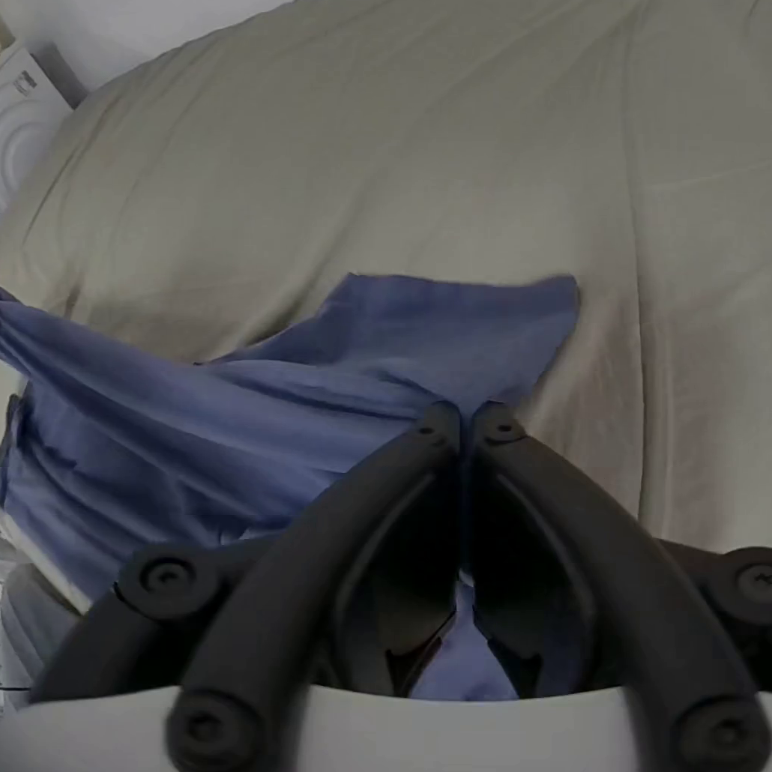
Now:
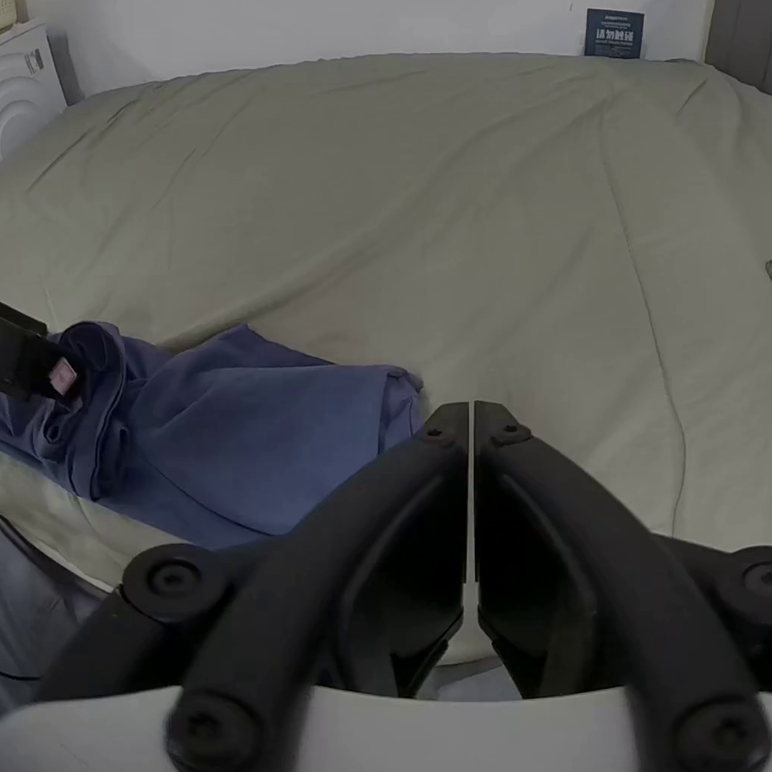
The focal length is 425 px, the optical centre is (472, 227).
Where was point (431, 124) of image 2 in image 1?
[387, 86]
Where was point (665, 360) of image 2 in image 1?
hidden
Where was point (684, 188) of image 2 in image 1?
[752, 177]
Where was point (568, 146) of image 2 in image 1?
[571, 104]
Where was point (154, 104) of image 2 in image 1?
[133, 100]
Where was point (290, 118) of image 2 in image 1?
[238, 102]
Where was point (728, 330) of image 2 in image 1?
[767, 493]
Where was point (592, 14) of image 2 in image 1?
out of view
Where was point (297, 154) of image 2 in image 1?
[230, 164]
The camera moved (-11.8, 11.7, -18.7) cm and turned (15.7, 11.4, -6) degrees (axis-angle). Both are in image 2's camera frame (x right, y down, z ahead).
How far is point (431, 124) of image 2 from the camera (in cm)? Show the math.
Same point in image 1: (387, 86)
Lens distortion: small
With the camera's turn undone = (387, 86) rotated by (-15.7, -11.4, 6) degrees = (311, 191)
Disparity in x = 311 − 431 = -120 px
Pixels from centre = 311 − 472 = -161 px
Depth = (focal length × move right − pixels from centre × move ahead) / disparity = (425 × (-11.8) − (-161) × (-18.7)) / (-120) = (-5015 − 3010.7) / (-120) = -8025.7 / (-120) = 66.9 cm
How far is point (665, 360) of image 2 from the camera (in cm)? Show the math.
Same point in image 1: hidden, so can't triangulate
Depth ≈ 31.8 cm
